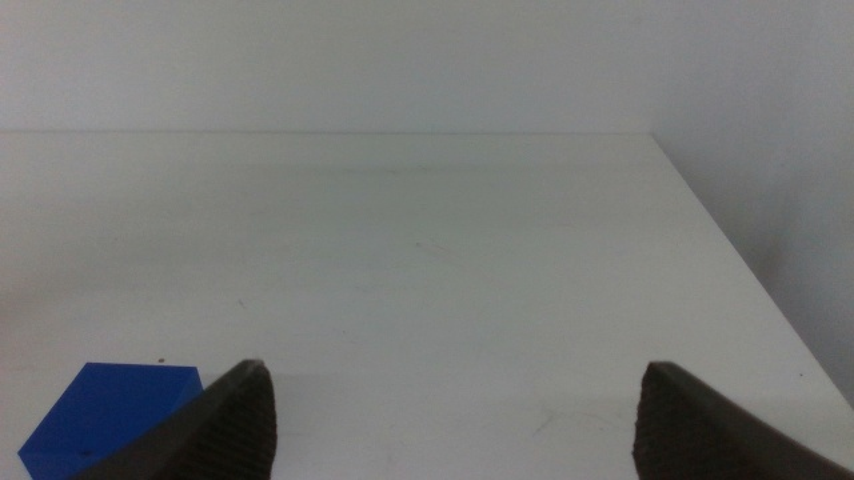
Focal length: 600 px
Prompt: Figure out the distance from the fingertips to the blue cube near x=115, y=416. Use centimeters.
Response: 18

